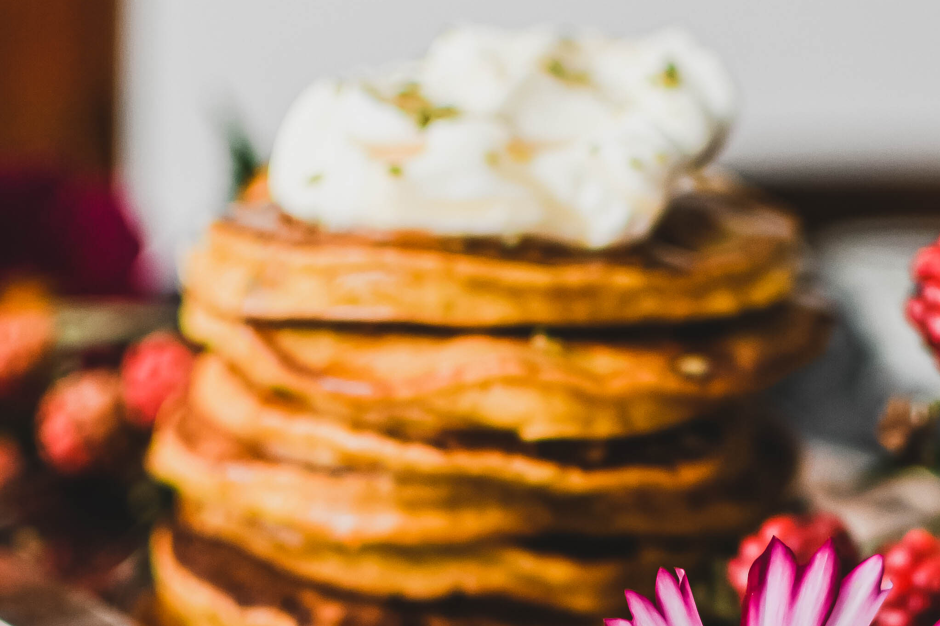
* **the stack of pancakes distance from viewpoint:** 38.0 cm.
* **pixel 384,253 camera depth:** 37.9 cm.
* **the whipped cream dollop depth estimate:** 39.0 cm.
